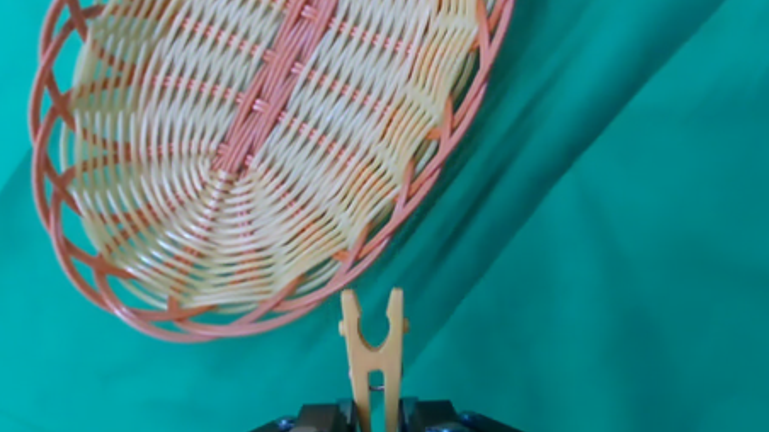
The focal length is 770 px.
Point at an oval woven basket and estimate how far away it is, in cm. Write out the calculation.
Location: (288, 24)
Edges: (29, 122), (470, 122)
Apparent size = 470 − 29 = 441 px
Actual size ≈ 15.6 cm
Depth = focal length × actual size ÷ apparent size = 770 × 15.6 ÷ 441 = 27.2 cm
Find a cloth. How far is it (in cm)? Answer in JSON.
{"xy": [659, 261], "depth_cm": 28.6}
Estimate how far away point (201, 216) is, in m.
0.301
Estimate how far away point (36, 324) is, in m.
0.333
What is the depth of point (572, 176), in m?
0.286
